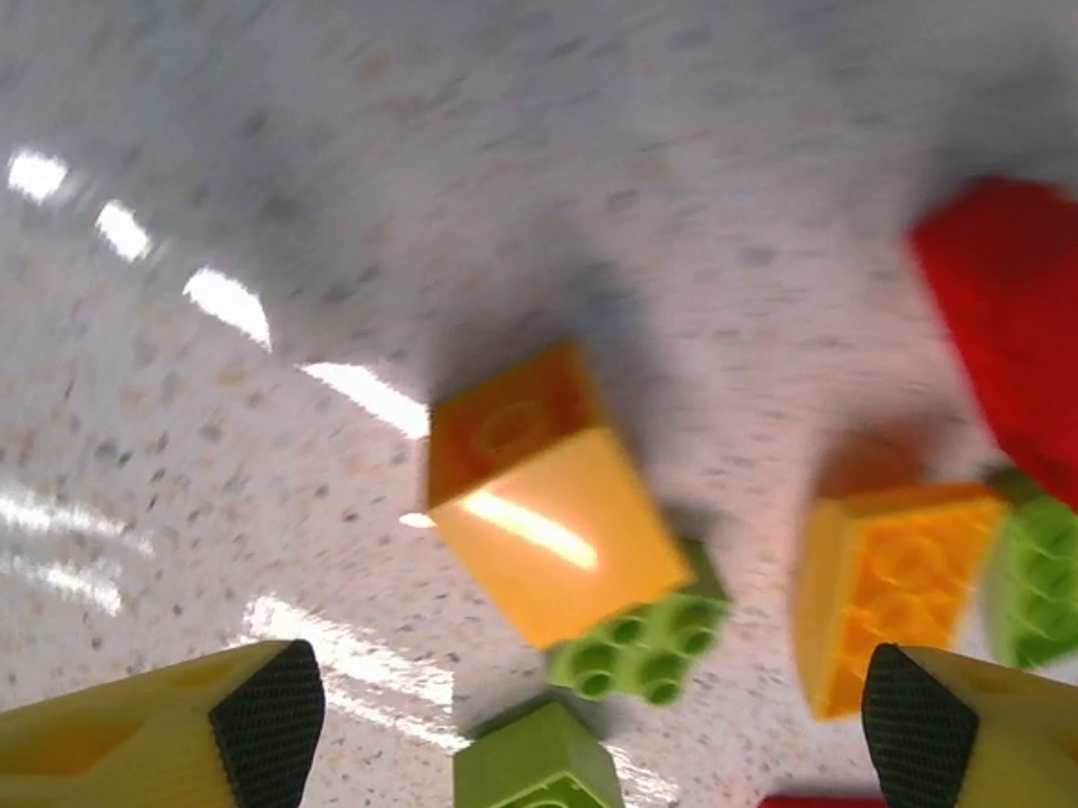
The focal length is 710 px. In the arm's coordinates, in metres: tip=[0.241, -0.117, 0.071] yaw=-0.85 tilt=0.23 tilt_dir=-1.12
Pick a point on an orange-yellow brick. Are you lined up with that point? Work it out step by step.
Orange-yellow brick: at (893, 557)
Spot straight below the gripper: (557, 548)
Gap right in the picture ~ 0.072 m
Gap up in the picture ~ -0.024 m
Picture right, in the arm's axes = (cos(yaw), sin(yaw)) = (cos(-0.85), sin(-0.85)) = (0.660, -0.751)
Picture up, in the arm's axes = (-sin(yaw), cos(yaw)) = (0.751, 0.660)
Move = gap right * picture right + gap up * picture up = 0.072 * (0.660, -0.751) + (-0.024) * (0.751, 0.660) = (0.029, -0.070) m
Target = tip + move = (0.241, -0.117) + (0.029, -0.070) = (0.270, -0.187) m
Length of the move = sqrt(0.029**2 + (-0.070)**2) = 0.076 m
Lined up (within 0.02 m)? 0.076 >= 0.02, so no
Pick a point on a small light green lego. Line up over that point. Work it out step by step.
Small light green lego: at (641, 652)
Spot straight below the gripper: (557, 548)
Gap right in the picture ~ 0.020 m
Gap up in the picture ~ -0.044 m
Picture right, in the arm's axes = (cos(yaw), sin(yaw)) = (cos(-0.85), sin(-0.85)) = (0.660, -0.751)
Picture up, in the arm's axes = (-sin(yaw), cos(yaw)) = (0.751, 0.660)
Move = gap right * picture right + gap up * picture up = 0.020 * (0.660, -0.751) + (-0.044) * (0.751, 0.660) = (-0.020, -0.044) m
Target = tip + move = (0.241, -0.117) + (-0.020, -0.044) = (0.221, -0.161) m
Length of the move = sqrt((-0.020)**2 + (-0.044)**2) = 0.048 m
Lined up to begin with (within 0.02 m)? 0.048 >= 0.02, so no
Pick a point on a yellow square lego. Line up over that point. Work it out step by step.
Yellow square lego: at (539, 503)
Spot straight below the gripper: (557, 548)
Gap right in the picture ~ -0.003 m
Gap up in the picture ~ 0.009 m
Picture right, in the arm's axes = (cos(yaw), sin(yaw)) = (cos(-0.85), sin(-0.85)) = (0.660, -0.751)
Picture up, in the arm's axes = (-sin(yaw), cos(yaw)) = (0.751, 0.660)
Move = gap right * picture right + gap up * picture up = -0.003 * (0.660, -0.751) + 0.009 * (0.751, 0.660) = (0.005, 0.008) m
Target = tip + move = (0.241, -0.117) + (0.005, 0.008) = (0.246, -0.109) m
Length of the move = sqrt(0.005**2 + 0.008**2) = 0.009 m
Lined up to begin with (within 0.02 m)? 0.009 < 0.02, so yes
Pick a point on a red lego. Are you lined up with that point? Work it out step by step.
Red lego: at (1042, 303)
Spot straight below the gripper: (557, 548)
Gap right in the picture ~ 0.076 m
Gap up in the picture ~ 0.037 m
Picture right, in the arm's axes = (cos(yaw), sin(yaw)) = (cos(-0.85), sin(-0.85)) = (0.660, -0.751)
Picture up, in the arm's axes = (-sin(yaw), cos(yaw)) = (0.751, 0.660)
Move = gap right * picture right + gap up * picture up = 0.076 * (0.660, -0.751) + 0.037 * (0.751, 0.660) = (0.078, -0.033) m
Target = tip + move = (0.241, -0.117) + (0.078, -0.033) = (0.319, -0.150) m
Length of the move = sqrt(0.078**2 + (-0.033)**2) = 0.085 m
Lined up (within 0.02 m)? 0.085 >= 0.02, so no
